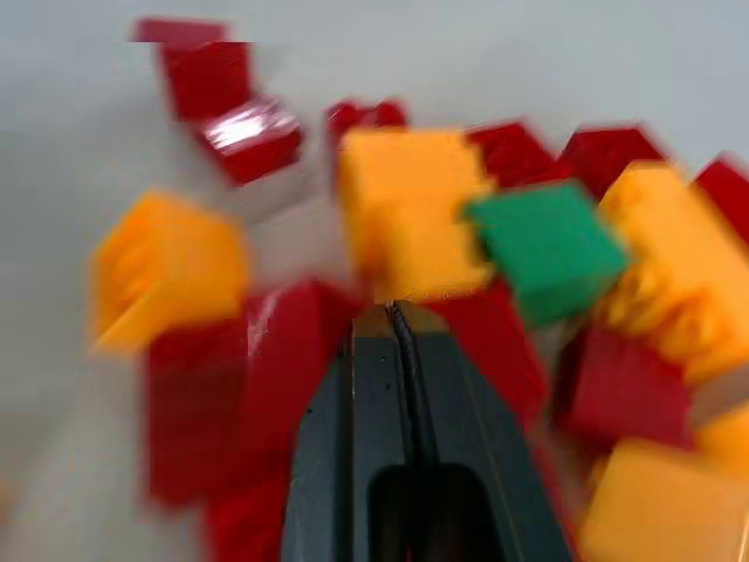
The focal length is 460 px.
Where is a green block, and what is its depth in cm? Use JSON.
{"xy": [544, 237], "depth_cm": 11.8}
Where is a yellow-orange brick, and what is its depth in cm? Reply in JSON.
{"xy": [682, 295], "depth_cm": 11.5}
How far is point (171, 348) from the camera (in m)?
0.107
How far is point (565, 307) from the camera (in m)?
0.125
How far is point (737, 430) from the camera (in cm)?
10.5
